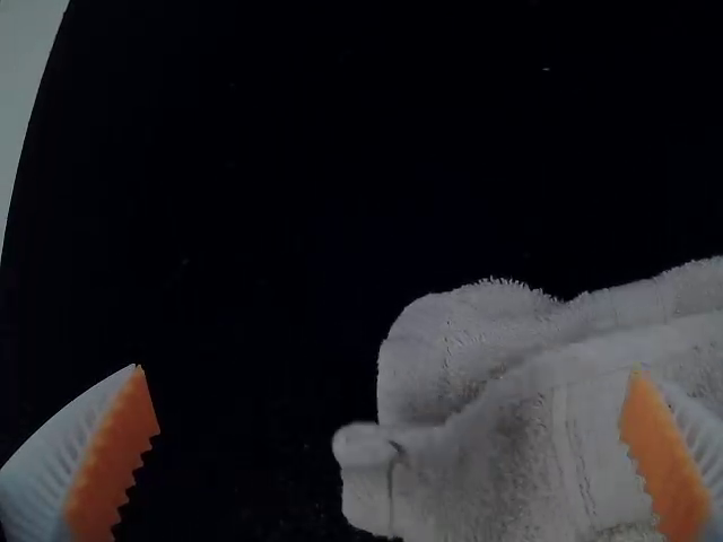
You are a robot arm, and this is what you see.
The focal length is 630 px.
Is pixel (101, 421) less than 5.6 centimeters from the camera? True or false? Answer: False
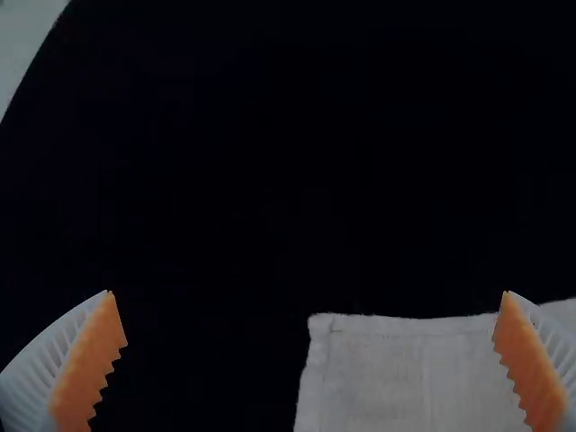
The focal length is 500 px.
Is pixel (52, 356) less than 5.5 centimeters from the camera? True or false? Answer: False
